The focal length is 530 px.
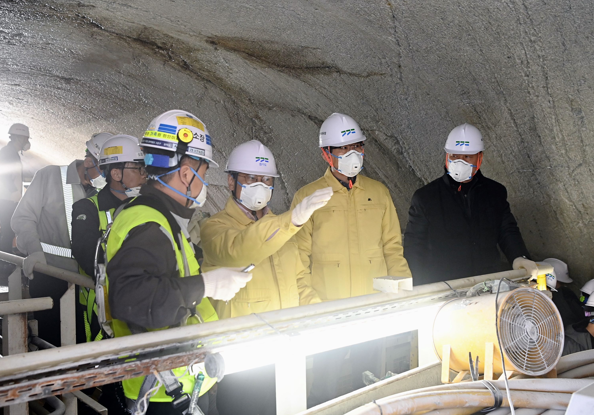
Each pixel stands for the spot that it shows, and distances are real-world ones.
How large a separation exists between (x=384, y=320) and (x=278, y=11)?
318 cm

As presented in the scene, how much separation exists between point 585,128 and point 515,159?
658 millimetres

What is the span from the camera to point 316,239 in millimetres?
3402

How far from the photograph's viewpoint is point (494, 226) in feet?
11.8

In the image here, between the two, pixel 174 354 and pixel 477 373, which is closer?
pixel 174 354

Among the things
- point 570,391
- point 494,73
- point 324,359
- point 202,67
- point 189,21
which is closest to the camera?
point 570,391

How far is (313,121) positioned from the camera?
5.70m

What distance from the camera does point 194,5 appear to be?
14.6 feet

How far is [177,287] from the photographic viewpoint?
1.80 meters

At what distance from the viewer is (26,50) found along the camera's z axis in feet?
18.4

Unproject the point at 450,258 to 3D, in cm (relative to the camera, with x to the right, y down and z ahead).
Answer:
(109, 36, 365)

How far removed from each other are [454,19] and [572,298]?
7.55ft

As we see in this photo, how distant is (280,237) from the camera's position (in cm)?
237

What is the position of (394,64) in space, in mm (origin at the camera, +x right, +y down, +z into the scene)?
(811, -1185, 4387)

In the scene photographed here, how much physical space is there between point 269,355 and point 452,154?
255cm

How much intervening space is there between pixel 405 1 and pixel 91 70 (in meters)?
4.04

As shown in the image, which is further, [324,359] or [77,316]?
[77,316]

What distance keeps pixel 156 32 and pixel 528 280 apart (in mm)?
4083

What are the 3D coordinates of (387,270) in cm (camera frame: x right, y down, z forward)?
(61, 42, 348)

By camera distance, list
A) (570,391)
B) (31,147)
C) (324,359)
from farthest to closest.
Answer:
(31,147) > (324,359) > (570,391)

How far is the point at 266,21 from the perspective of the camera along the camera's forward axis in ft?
14.7

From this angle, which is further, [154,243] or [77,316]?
[77,316]

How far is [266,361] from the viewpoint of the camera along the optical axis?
1.56 metres
